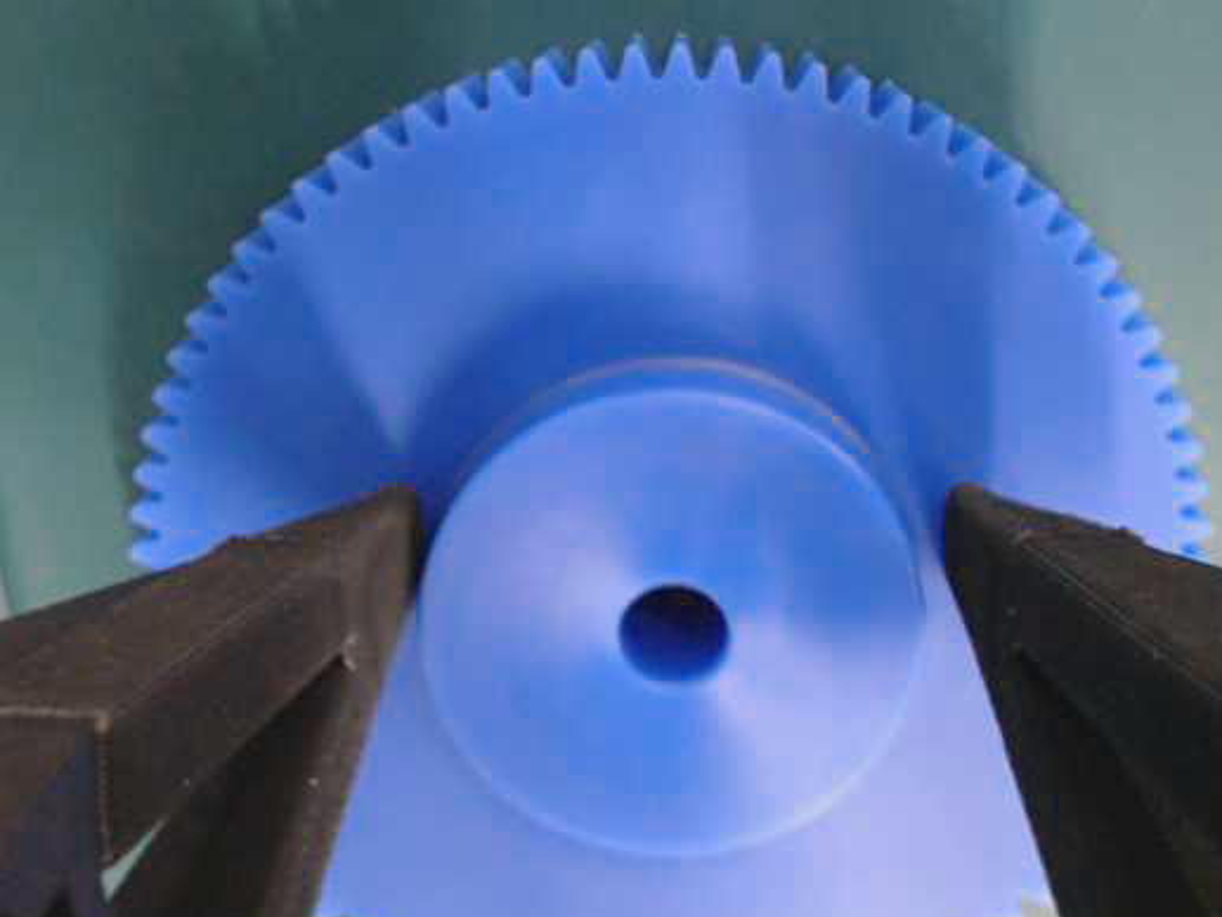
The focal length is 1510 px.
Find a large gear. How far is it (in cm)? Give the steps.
Location: (712, 289)
Edges: (135, 503), (1204, 490)
Size in pixels = √((1204 − 135)² + (503 − 490)²) = 1069 px
Real size ≈ 12.4 cm
Distance from the camera = focal length × real size / size in pixels = 1510 × 12.4 / 1069 = 17.5 cm
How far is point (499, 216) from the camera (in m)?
0.164
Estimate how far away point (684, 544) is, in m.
0.166
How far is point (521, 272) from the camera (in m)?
0.166
